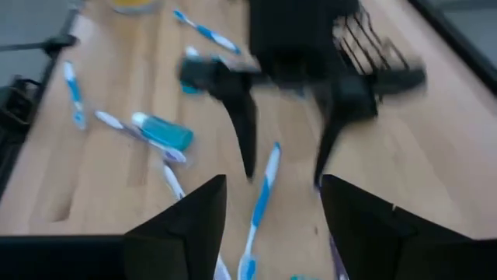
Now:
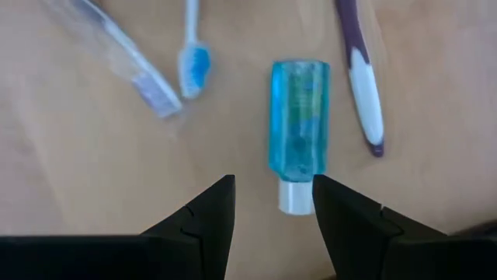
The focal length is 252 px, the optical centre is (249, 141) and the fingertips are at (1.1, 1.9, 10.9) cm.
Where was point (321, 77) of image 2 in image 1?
out of view
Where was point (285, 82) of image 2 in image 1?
out of view
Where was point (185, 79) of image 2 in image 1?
[240, 277]
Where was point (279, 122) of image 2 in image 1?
out of view
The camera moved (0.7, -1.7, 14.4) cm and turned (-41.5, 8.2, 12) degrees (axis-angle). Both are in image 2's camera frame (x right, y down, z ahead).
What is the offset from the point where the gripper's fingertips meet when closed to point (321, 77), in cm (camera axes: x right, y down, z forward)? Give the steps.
Same point in image 1: out of view, so can't triangulate
Estimated depth ≈ 14.2 cm
Right of the camera = (x − centre x) × depth / focal length = (321 − 249) × 14.2 / 252 = 4.1 cm
Down from the camera = (y − centre y) × depth / focal length = (77 − 141) × 14.2 / 252 = -3.6 cm
From the fingertips = (right, down, depth) − fingertips = (4.1, -3.6, 14.2) − (1.1, 1.9, 10.9) = (3.0, -5.5, 3.3) cm
Would the fingertips close on that exact spot? no
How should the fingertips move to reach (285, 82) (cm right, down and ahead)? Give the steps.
Same point in image 1: out of view, so can't triangulate
Estimated depth ≈ 14.2 cm
Right of the camera = (x − centre x) × depth / focal length = (285 − 249) × 14.2 / 252 = 2.0 cm
Down from the camera = (y − centre y) × depth / focal length = (82 − 141) × 14.2 / 252 = -3.3 cm
From the fingertips = (right, down, depth) − fingertips = (2.0, -3.3, 14.2) − (1.1, 1.9, 10.9) = (0.9, -5.2, 3.3) cm
Would the fingertips close on that exact spot? no
